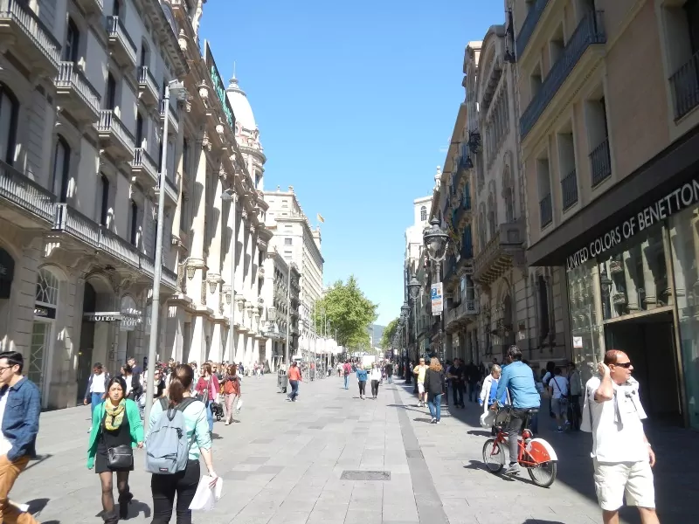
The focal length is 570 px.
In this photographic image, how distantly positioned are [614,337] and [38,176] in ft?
57.6

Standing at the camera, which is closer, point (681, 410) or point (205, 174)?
point (681, 410)

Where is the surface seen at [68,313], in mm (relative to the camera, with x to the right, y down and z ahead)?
(-10103, 1870, 20438)

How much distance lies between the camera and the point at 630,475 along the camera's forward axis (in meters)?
4.55

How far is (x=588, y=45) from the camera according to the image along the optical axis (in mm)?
13508

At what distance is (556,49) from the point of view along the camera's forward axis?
1725 centimetres

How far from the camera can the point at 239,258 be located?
183 feet

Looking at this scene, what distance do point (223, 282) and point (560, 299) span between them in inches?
1293

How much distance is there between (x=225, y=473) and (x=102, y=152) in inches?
708

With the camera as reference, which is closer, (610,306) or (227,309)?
(610,306)

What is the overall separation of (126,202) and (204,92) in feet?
52.1

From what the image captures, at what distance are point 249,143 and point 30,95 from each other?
180 ft

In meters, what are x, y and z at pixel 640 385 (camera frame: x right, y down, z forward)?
(7.82, 3.32, 15.24)

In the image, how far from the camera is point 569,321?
1828 centimetres

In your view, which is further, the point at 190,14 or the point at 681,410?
the point at 190,14

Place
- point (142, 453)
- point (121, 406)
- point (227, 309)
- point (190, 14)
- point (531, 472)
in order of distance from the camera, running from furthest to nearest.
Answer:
point (227, 309) → point (190, 14) → point (142, 453) → point (531, 472) → point (121, 406)

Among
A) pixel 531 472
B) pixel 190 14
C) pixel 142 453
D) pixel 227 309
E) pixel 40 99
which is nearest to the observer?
pixel 531 472

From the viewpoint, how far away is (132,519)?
620cm

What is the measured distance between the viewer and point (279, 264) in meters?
79.1

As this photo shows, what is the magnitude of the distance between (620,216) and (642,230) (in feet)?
2.02

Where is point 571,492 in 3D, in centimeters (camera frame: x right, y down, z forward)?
(284, 295, 727)

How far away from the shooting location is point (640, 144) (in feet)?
39.4

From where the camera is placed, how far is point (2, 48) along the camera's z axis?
15.3 meters
